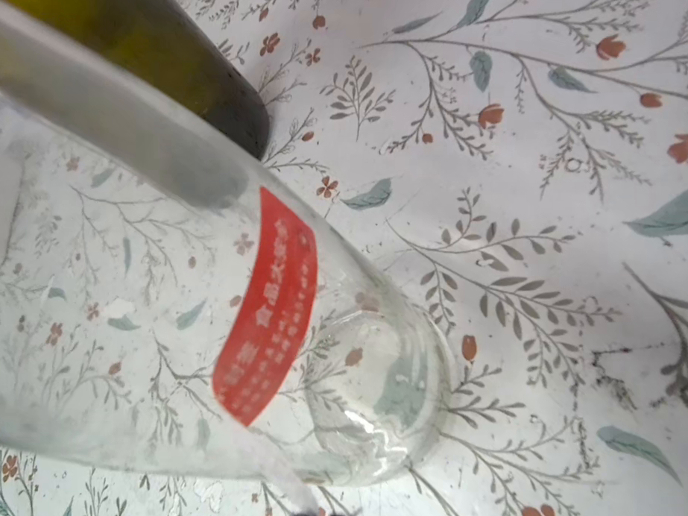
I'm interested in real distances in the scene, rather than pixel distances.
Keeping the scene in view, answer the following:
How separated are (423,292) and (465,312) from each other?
0.069ft

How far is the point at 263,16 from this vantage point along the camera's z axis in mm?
360

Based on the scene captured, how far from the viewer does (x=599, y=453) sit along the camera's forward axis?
0.566 ft

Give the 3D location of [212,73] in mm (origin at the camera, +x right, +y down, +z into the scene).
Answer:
(-72, -94, 270)

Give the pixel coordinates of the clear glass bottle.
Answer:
(75, 328)

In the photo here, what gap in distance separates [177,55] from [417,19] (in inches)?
5.27

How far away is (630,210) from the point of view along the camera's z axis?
0.643ft

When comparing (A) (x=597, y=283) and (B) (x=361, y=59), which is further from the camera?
(B) (x=361, y=59)

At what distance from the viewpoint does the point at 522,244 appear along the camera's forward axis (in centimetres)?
21.0

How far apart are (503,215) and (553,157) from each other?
0.03 metres

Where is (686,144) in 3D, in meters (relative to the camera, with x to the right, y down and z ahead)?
(0.128, -0.040, 0.195)

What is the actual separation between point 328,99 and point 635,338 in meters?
0.20

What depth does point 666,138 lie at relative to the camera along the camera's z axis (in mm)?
199

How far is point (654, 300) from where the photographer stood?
18.2 centimetres

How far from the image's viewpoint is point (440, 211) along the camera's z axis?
0.771 ft

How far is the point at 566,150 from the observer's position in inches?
8.51

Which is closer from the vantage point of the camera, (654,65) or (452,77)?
(654,65)

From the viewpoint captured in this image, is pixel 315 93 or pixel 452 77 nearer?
pixel 452 77
